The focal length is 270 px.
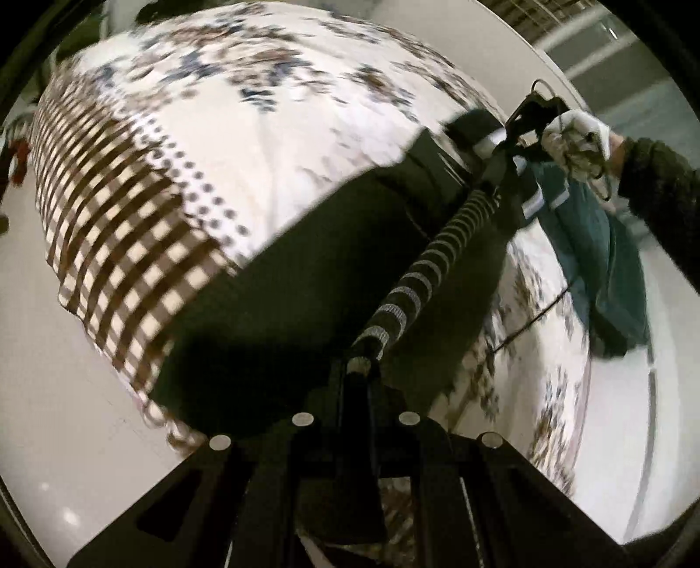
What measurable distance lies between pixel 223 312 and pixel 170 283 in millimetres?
57

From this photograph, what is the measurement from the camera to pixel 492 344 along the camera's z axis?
411 millimetres

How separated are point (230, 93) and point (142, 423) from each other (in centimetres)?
42.4

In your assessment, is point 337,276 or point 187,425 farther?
point 337,276

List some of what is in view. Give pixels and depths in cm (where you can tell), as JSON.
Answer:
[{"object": "teal green cloth", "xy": [598, 244]}, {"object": "floral bedspread", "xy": [279, 108], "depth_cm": 31.4}]

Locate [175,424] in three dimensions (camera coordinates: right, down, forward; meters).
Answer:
(-0.153, 0.109, 0.172)

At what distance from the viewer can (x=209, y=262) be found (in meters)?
0.218

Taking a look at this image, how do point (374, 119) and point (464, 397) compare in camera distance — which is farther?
point (374, 119)

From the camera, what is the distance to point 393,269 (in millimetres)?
310

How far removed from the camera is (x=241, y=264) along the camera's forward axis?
23.5cm

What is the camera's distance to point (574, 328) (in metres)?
0.732

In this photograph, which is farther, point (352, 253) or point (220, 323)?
point (352, 253)

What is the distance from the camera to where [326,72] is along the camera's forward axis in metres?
0.395

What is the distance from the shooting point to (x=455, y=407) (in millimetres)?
332

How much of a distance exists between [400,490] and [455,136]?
64.8 centimetres

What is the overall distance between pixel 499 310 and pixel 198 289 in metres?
0.476

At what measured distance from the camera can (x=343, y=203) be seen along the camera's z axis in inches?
11.91

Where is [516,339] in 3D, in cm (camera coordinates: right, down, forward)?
(32.8, 8.6, 46.5)
